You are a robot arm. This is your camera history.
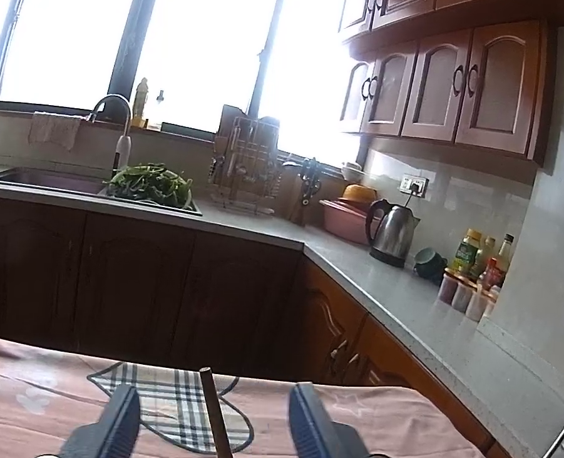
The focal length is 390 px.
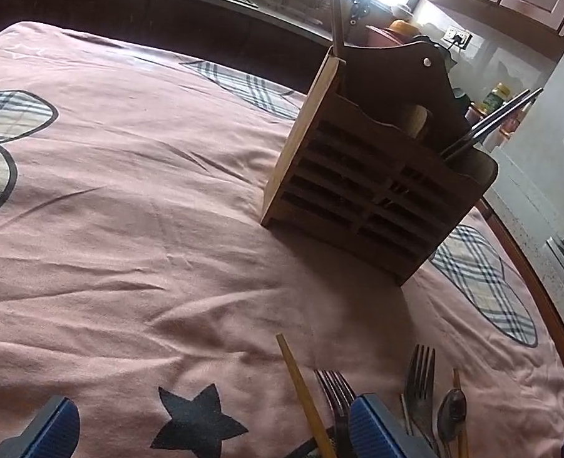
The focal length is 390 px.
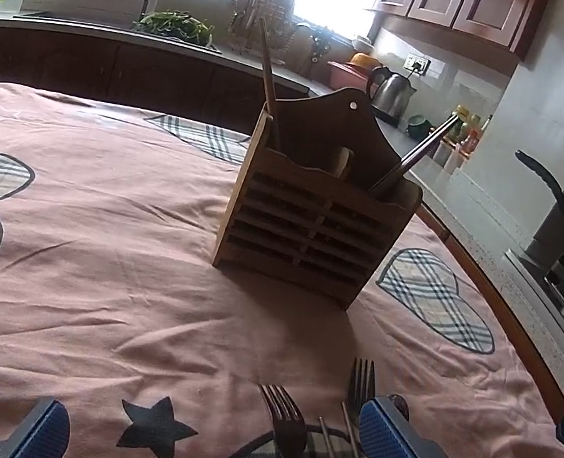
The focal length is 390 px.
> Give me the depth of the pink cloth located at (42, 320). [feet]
0.7 feet
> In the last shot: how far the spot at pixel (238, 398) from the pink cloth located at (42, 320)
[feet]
0.4 feet
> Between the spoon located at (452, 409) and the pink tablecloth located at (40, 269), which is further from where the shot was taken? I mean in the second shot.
the spoon
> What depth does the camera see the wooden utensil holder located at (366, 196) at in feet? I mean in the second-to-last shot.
0.9 feet
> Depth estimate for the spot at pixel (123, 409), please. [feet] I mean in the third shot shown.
0.6 feet
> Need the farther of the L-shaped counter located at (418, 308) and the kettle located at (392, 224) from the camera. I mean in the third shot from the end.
the kettle
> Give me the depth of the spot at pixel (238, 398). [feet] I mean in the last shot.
0.8 feet
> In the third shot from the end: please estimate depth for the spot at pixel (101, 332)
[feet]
3.9 feet
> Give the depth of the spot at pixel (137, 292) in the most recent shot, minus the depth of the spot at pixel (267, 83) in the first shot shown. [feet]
-5.5 feet
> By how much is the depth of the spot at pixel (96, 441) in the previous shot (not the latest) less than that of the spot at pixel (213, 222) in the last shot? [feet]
0.9 feet
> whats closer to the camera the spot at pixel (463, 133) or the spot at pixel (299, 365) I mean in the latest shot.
the spot at pixel (299, 365)
